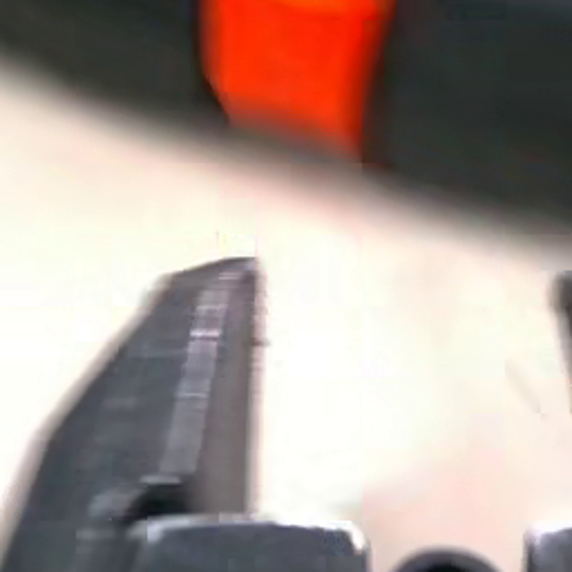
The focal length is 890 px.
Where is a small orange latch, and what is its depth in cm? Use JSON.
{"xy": [296, 18], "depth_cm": 14.8}
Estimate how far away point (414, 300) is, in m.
0.15
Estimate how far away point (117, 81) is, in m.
0.17
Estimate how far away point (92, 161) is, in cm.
16.9
